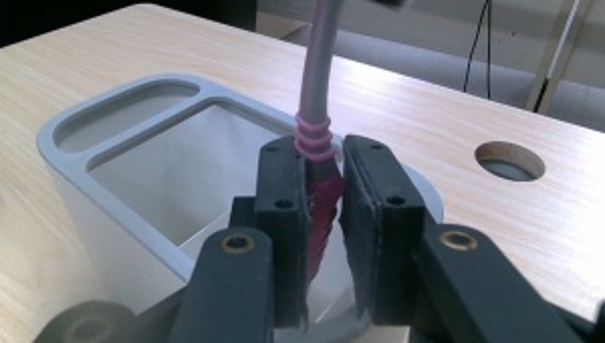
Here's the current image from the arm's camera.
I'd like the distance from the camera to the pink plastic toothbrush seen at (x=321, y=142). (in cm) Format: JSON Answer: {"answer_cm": 10}
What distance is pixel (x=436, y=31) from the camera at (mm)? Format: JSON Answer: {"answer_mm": 1464}
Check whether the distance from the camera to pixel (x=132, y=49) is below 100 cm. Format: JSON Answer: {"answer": true}
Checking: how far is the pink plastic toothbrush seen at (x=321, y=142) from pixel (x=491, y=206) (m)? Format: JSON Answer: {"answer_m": 0.24}
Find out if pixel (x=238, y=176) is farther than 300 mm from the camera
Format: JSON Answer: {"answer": false}
